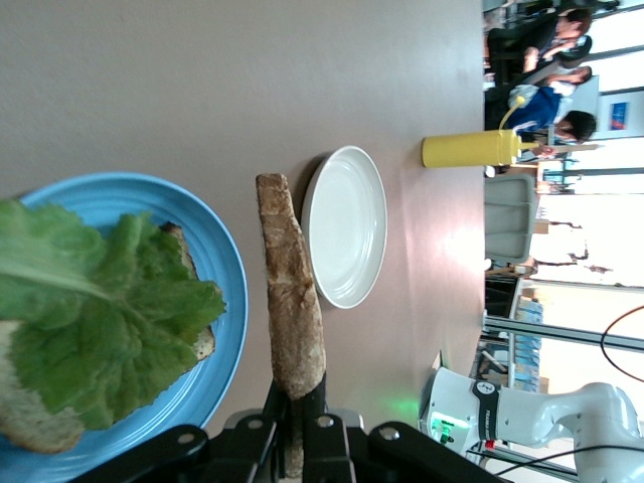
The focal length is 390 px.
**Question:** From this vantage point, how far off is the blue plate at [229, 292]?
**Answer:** 33.3cm

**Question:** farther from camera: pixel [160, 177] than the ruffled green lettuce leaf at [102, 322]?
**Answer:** Yes

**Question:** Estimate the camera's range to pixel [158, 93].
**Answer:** 28.4cm

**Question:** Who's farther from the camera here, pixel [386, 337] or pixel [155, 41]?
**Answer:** Pixel [386, 337]

